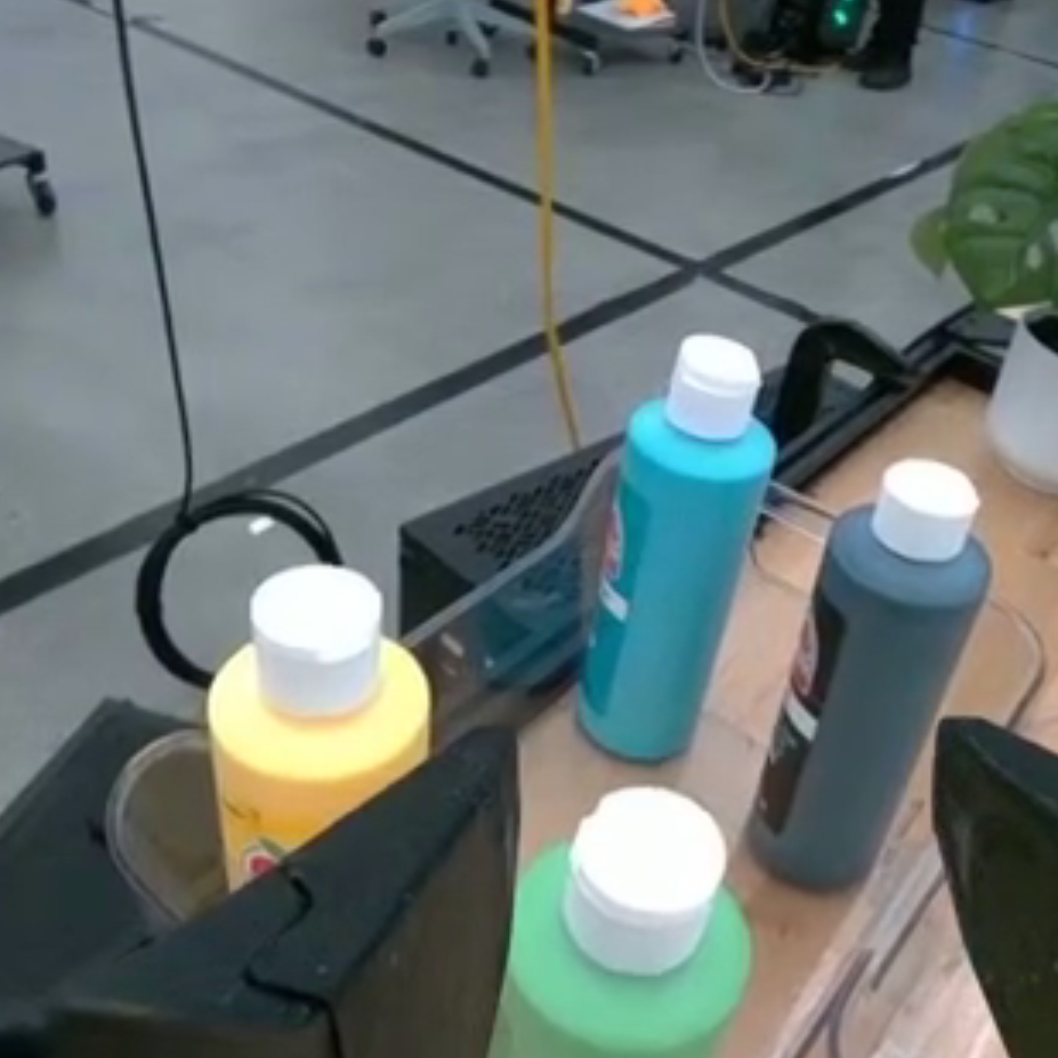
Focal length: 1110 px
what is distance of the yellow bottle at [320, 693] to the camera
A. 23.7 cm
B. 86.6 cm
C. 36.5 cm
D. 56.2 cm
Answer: A
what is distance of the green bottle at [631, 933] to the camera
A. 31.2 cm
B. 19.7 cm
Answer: B
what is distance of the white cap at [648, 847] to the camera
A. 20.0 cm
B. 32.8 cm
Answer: A
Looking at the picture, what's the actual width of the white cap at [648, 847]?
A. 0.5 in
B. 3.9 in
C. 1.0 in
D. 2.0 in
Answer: C
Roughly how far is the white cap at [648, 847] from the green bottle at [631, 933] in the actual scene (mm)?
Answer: 15 mm
